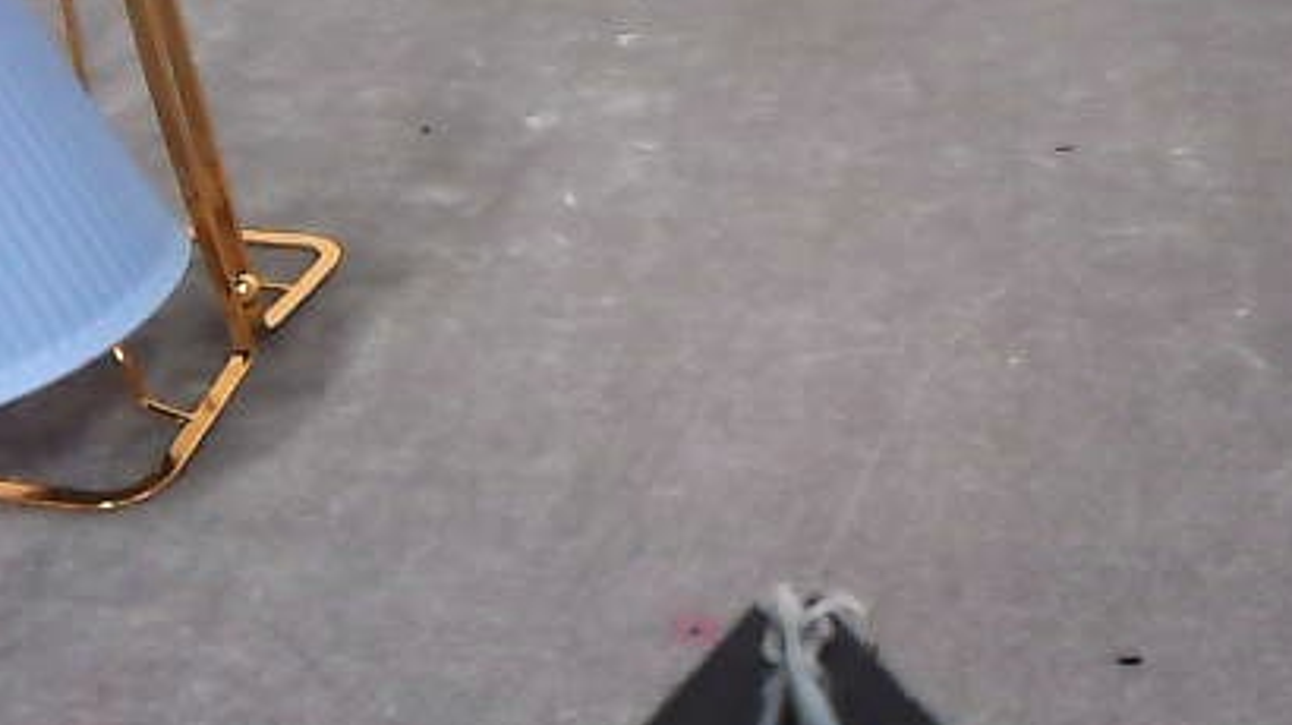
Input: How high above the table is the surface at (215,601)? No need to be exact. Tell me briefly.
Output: Relative to the table, the height of the surface at (215,601) is 0 cm.
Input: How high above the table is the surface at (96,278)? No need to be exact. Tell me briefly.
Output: Measured up from the table, the surface at (96,278) is at 6 cm.
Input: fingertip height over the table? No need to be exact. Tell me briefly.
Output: The tool tip's height over the table is 12 cm.
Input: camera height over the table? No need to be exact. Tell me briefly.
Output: The camera is 21 cm above the table.
